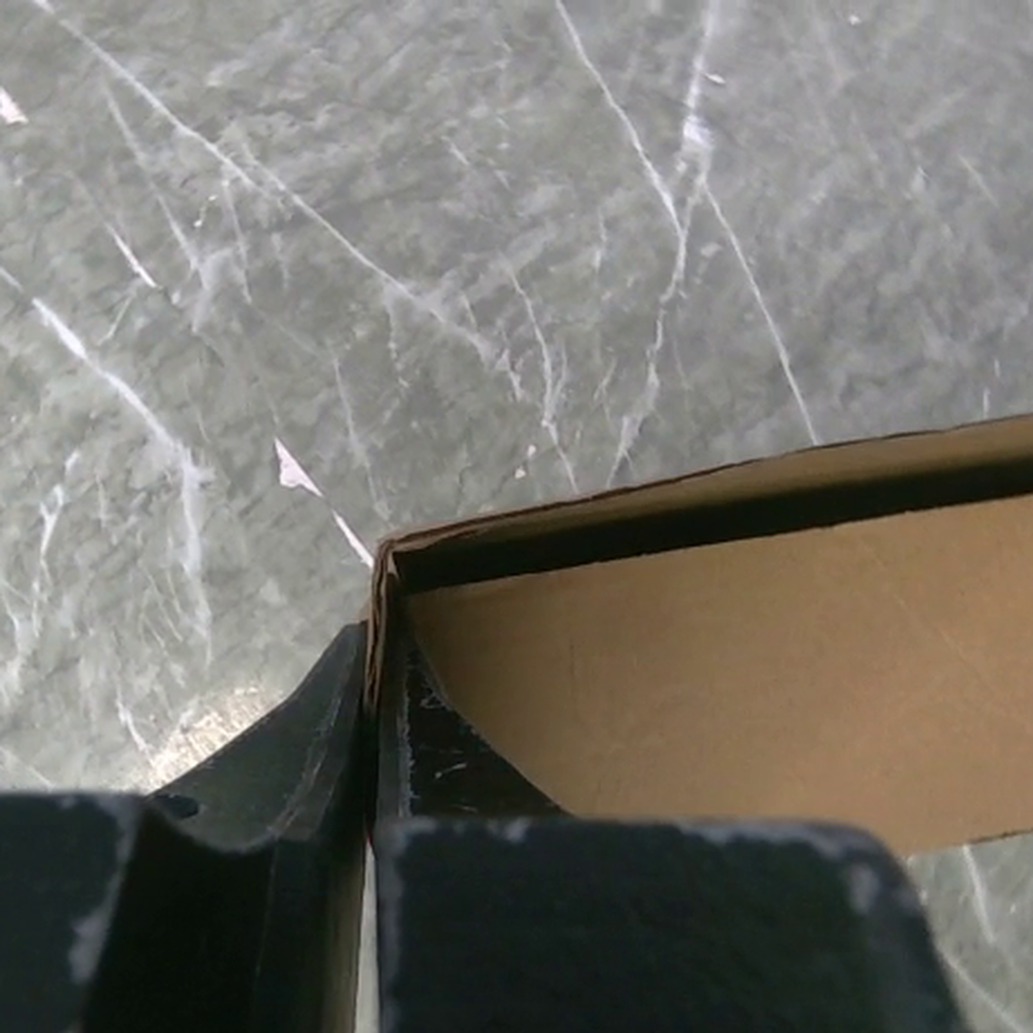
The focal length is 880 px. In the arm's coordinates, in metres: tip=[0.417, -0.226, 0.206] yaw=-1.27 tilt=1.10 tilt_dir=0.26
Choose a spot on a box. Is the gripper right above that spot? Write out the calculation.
Box: pixel (877, 637)
Going straight down, the gripper lands at: (366, 696)
Gap right in the image ≈ 0.088 m
Gap up in the image ≈ 0.002 m
Image right, in the arm's axes = (cos(yaw), sin(yaw)) = (cos(-1.27), sin(-1.27)) = (0.296, -0.955)
Image up, in the arm's axes = (-sin(yaw), cos(yaw)) = (0.955, 0.296)
Move = gap right × image right + gap up × image up = 0.088 × (0.296, -0.955) + 0.002 × (0.955, 0.296) = (0.028, -0.083) m
Target = tip + move = (0.417, -0.226) + (0.028, -0.083) = (0.445, -0.309) m
Distance to move = √(0.028² + (-0.083)²) = 0.088 m
Lined up (within 0.02 m)? 0.088 ≥ 0.02, so no
